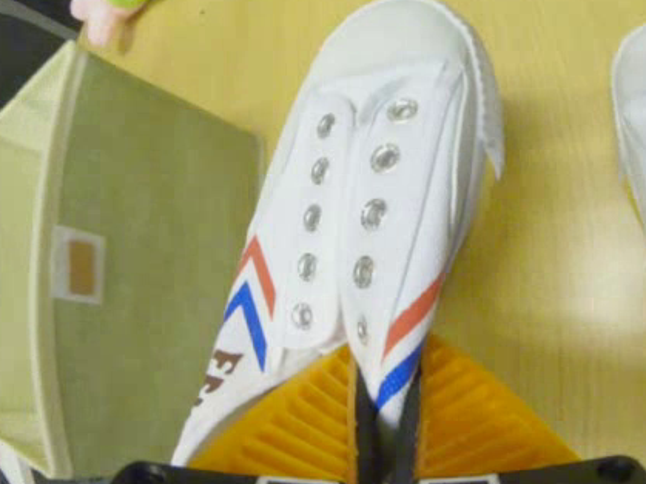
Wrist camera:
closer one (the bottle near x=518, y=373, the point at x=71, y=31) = No bottle in view.
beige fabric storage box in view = Yes.
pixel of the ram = Ram not found.
